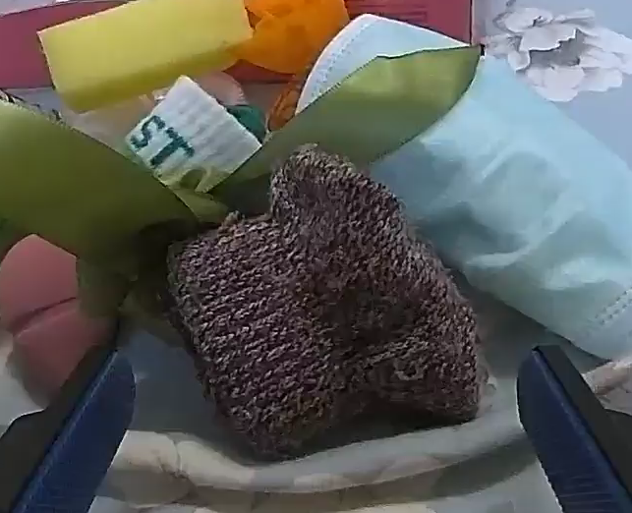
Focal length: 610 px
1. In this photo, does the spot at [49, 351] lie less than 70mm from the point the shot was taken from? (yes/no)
no
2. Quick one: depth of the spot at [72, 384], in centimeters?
approx. 9.9cm
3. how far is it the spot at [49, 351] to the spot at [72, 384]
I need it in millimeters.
approx. 68mm
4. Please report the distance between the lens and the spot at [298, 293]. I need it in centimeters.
approx. 13.6cm
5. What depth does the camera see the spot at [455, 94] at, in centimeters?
approx. 16.2cm
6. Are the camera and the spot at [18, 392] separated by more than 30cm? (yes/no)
no
